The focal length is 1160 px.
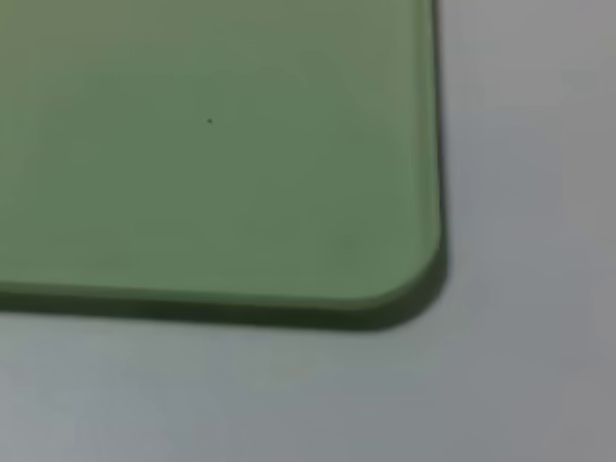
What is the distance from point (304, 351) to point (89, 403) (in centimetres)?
7.4

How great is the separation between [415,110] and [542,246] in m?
0.073

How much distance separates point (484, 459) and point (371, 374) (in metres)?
0.045

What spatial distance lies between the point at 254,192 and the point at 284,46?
7.2 cm

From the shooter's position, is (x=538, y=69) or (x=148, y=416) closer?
(x=148, y=416)

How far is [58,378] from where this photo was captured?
1.237 ft

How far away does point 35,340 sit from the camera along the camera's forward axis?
384 millimetres

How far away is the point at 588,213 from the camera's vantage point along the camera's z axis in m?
0.429

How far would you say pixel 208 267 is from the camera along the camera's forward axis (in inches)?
15.97

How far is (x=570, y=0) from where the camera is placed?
489 millimetres

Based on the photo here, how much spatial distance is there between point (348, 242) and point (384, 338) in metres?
0.039

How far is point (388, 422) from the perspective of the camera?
0.379 metres

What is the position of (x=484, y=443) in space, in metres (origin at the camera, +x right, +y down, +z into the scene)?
(0.056, 0.068, 0.378)

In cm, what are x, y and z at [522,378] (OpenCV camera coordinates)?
(7.0, 4.9, 39.2)

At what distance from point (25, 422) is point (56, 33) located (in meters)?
0.168

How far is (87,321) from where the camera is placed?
0.390 metres

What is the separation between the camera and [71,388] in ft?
1.233

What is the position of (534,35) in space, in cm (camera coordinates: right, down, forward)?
(8.8, -7.6, 47.7)

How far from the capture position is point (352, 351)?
15.45 inches
